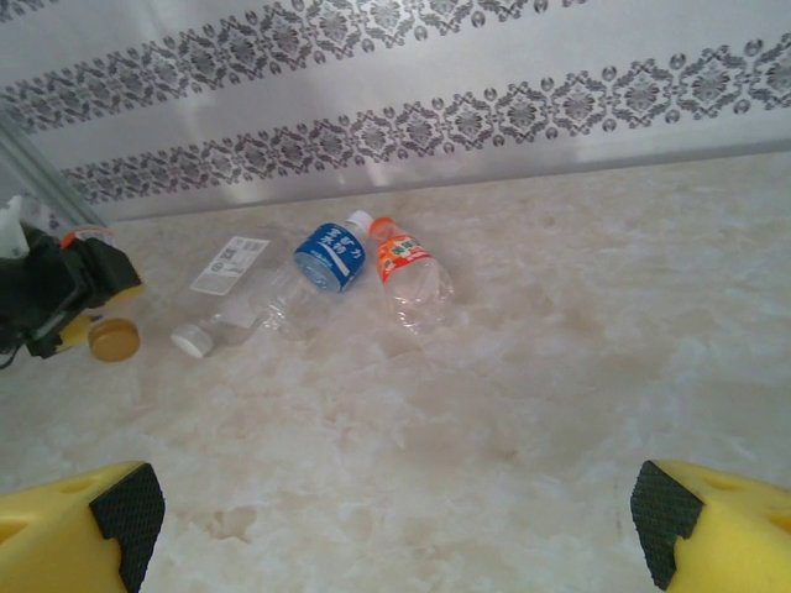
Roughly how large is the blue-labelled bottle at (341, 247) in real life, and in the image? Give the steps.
Actual size ≈ 9.7 cm
Edges: (309, 280), (371, 218)
Size in the image = √((371 − 309)² + (280 − 218)²) = 88 px
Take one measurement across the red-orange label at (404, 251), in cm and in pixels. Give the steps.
Actual size ≈ 4.4 cm
Edges: (379, 265), (419, 243)
Size in the image = √((419 − 379)² + (265 − 243)²) = 46 px
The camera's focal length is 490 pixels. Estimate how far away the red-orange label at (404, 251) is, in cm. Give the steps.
Depth = focal length × actual size / size in the image = 490 × 4.4 / 46 = 46.9 cm
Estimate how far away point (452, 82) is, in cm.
52.5
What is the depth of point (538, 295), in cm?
44.2
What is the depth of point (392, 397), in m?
0.415
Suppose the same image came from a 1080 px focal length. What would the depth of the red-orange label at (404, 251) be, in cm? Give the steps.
Depth = focal length × actual size / size in the image = 1080 × 4.4 / 46 = 103.3 cm
